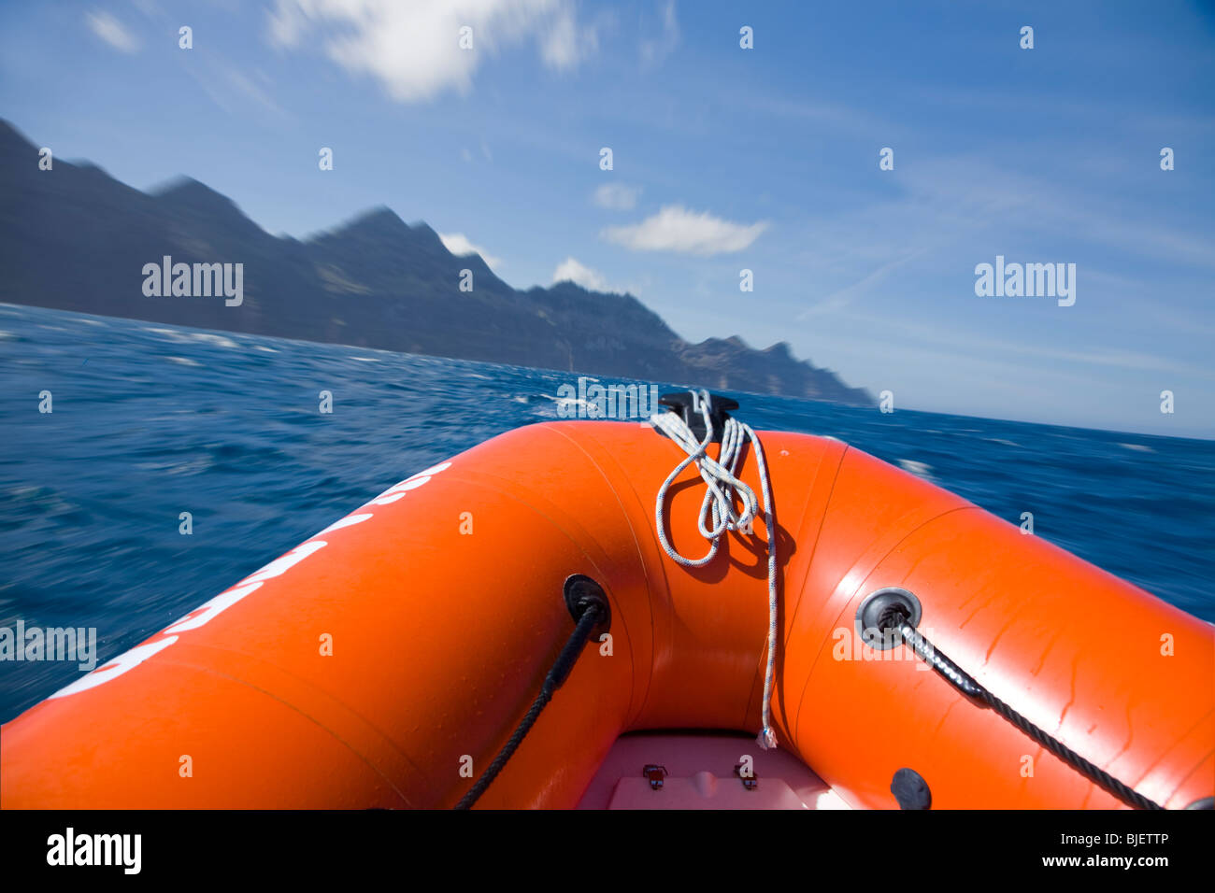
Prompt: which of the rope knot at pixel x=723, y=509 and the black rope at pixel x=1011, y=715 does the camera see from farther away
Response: I'd go with the rope knot.

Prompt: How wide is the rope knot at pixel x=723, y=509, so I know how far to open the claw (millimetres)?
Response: Best guess: 163mm.

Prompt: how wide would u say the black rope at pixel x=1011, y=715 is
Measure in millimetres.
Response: Maybe 12mm.

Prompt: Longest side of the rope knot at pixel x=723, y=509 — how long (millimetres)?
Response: It comes to about 505mm.

